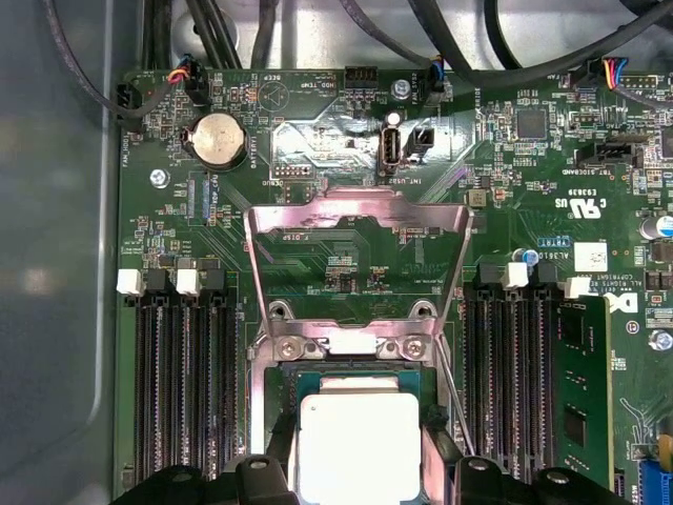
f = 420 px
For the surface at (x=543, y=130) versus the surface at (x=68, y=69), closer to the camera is the surface at (x=68, y=69).
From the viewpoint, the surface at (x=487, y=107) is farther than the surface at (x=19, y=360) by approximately 5 cm.
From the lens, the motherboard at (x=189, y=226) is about 16 cm away.
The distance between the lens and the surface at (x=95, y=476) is 15 cm.
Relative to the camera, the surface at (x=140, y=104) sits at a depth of 16 cm.
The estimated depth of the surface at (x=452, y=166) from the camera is 16 cm.
